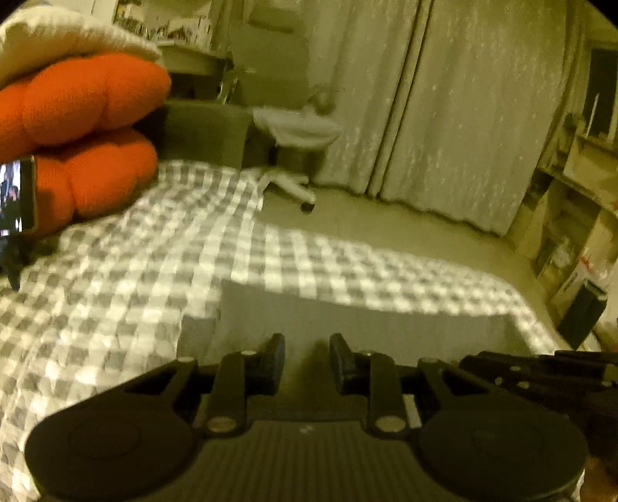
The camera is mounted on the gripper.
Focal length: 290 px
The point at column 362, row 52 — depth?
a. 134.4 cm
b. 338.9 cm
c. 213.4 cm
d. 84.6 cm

a

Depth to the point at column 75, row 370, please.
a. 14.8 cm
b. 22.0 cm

a

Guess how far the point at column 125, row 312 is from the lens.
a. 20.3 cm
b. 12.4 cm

a

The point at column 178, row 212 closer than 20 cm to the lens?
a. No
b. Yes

a

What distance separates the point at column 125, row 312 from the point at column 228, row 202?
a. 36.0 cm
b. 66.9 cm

a

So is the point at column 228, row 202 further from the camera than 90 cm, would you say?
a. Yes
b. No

b

